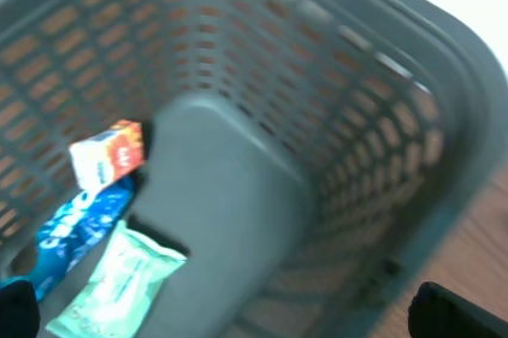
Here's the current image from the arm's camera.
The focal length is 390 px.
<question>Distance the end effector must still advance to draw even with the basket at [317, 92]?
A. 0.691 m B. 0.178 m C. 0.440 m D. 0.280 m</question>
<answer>D</answer>
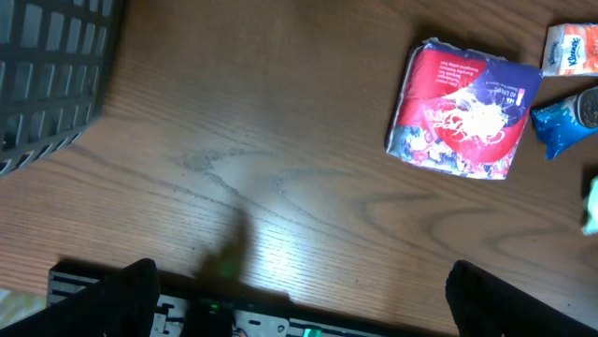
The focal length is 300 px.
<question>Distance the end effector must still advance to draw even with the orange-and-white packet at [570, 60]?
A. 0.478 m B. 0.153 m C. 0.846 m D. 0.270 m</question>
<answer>D</answer>
